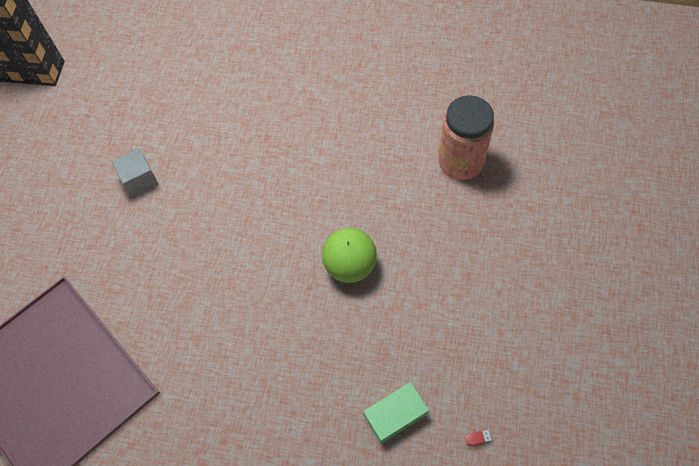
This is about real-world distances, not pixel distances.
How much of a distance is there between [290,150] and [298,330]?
305mm

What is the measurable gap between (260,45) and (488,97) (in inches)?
16.04

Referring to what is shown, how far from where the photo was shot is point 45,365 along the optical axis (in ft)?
3.385

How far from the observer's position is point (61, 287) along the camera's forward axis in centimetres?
108.2

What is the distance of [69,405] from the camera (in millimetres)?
1006

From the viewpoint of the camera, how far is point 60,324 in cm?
105.8

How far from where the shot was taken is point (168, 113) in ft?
3.990

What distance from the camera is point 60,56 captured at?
1255 millimetres

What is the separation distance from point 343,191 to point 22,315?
513 millimetres

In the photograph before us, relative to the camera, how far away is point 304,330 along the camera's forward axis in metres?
1.043

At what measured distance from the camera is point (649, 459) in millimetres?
950

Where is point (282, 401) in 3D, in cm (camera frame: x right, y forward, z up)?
(-9.2, 100.0, -23.3)

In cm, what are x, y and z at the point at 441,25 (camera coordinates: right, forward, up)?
(16.2, 127.6, 36.6)

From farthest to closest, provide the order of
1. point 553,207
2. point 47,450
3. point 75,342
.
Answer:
point 553,207 → point 75,342 → point 47,450

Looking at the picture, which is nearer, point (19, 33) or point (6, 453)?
point (6, 453)

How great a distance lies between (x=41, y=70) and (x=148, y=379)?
0.567m

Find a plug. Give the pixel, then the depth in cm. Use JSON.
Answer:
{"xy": [478, 437], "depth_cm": 96.1}

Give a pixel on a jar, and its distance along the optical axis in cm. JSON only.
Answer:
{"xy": [465, 137], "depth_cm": 103.1}

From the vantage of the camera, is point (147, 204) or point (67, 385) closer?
point (67, 385)
